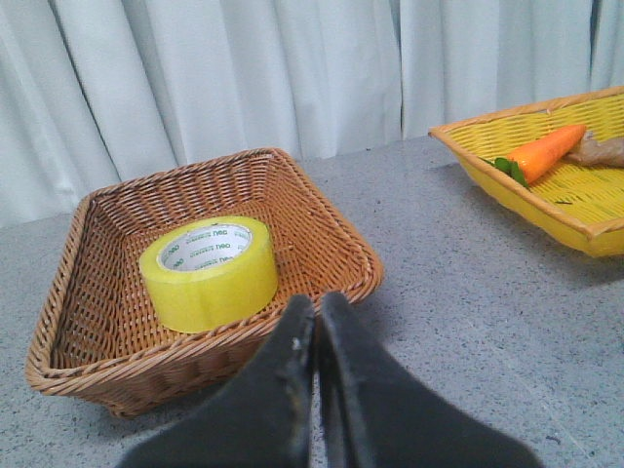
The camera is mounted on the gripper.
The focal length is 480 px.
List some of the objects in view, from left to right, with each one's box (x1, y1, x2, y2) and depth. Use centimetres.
white curtain: [0, 0, 624, 226], 62.3 cm
brown wicker basket: [25, 148, 382, 417], 38.0 cm
yellow tape roll: [139, 216, 278, 332], 36.7 cm
yellow basket: [430, 86, 624, 256], 48.6 cm
orange carrot: [508, 125, 586, 184], 52.7 cm
brown ginger root: [566, 132, 624, 168], 55.0 cm

